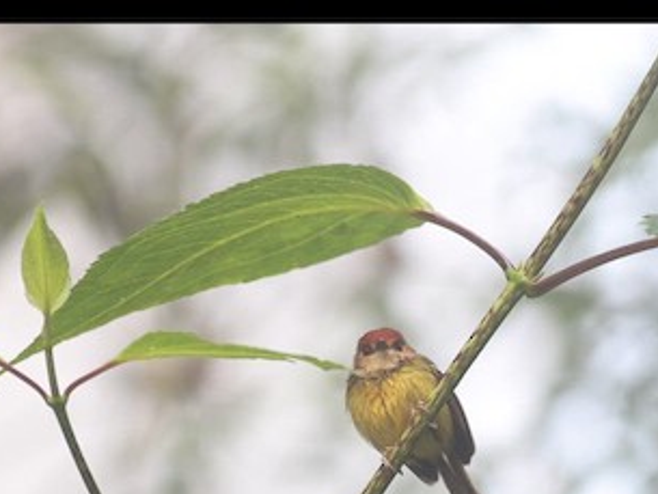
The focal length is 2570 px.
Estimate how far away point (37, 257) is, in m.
1.088
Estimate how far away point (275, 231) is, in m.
1.072
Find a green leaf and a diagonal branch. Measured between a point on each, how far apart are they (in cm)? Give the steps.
Green leaf: at (238, 242), depth ≈ 106.5 cm
Diagonal branch: at (436, 400), depth ≈ 100.4 cm
Difference across the image ≈ 10.4 cm
Depth difference = 106.5 − 100.4 = 6.1 cm
Total distance = √(difference across the image² + depth difference²) = √(10.4² + 6.1²) = 12.1 cm
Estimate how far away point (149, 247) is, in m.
1.049
